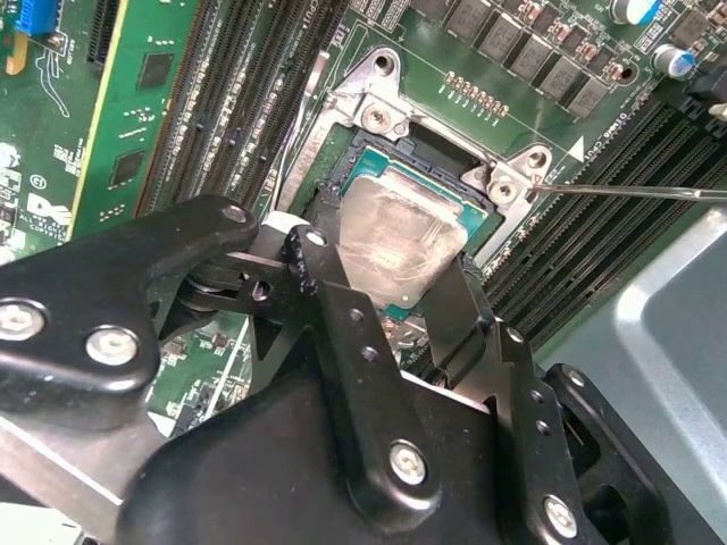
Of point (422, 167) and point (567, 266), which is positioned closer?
point (422, 167)

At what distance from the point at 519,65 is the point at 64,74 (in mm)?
130

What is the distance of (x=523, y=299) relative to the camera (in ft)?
0.56

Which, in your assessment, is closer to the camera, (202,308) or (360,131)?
(202,308)

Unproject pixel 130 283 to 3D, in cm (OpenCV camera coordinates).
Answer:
(-3.7, 0.2, 7.1)

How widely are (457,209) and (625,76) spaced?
2.35 inches

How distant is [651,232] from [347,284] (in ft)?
0.39

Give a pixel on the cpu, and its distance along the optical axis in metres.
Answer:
(397,242), 0.144 metres

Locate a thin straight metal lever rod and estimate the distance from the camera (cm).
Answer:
(635,192), 10.9 cm

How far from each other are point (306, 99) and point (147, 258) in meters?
0.07

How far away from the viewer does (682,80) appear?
0.400 ft

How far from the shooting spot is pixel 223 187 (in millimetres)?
147

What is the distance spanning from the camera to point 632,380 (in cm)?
15.2

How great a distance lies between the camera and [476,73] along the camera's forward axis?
12.7 centimetres

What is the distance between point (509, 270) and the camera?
0.16 m

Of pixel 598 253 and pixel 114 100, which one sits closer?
pixel 114 100

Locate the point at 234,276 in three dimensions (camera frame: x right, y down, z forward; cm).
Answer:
(-2.9, 0.1, 10.2)

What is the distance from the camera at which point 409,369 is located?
195mm

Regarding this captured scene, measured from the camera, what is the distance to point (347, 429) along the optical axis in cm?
6.5
